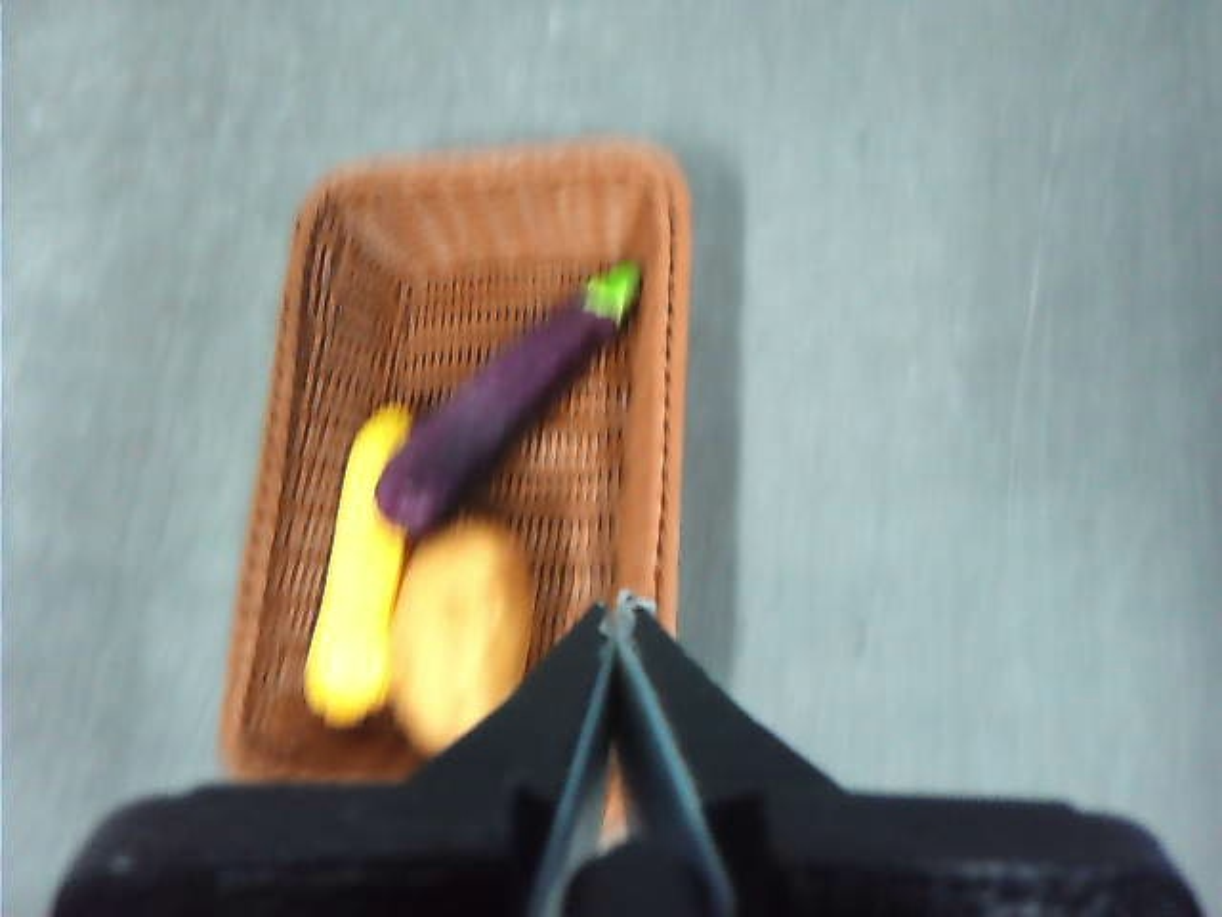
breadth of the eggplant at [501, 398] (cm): 3
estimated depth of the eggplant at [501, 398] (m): 0.38
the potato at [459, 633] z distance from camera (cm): 35
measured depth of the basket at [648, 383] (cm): 39
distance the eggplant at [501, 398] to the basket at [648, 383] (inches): 3
